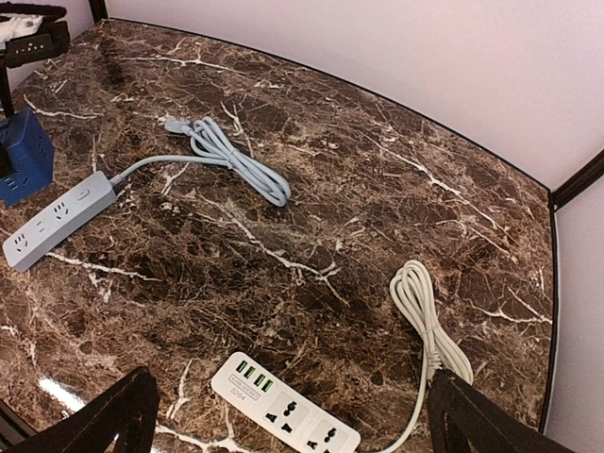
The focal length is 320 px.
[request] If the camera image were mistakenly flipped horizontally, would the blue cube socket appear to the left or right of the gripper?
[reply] right
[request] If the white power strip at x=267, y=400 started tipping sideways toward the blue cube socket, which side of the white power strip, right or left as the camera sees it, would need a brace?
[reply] left
